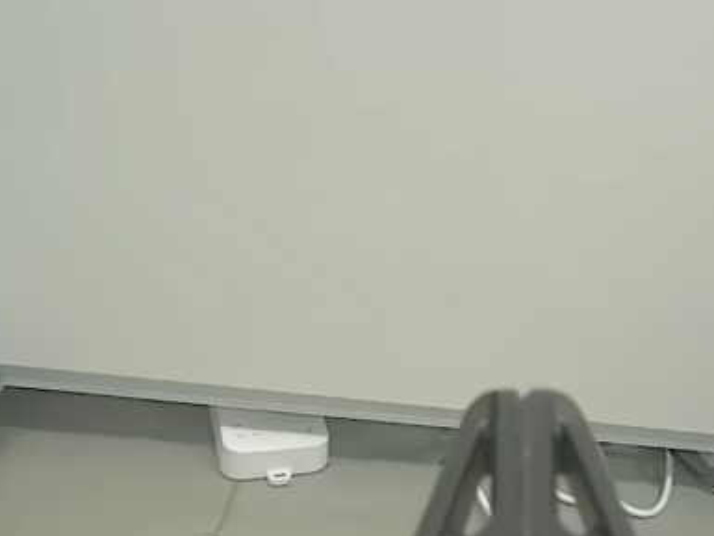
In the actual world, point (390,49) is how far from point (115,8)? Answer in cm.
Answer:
17.7 centimeters
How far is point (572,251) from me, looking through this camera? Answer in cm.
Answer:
69.2 centimeters
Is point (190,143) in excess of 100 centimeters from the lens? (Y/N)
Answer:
N
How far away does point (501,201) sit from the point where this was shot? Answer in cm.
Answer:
67.9 centimeters
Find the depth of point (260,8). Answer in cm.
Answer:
63.5 centimeters
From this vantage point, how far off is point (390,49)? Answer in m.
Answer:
0.636 meters
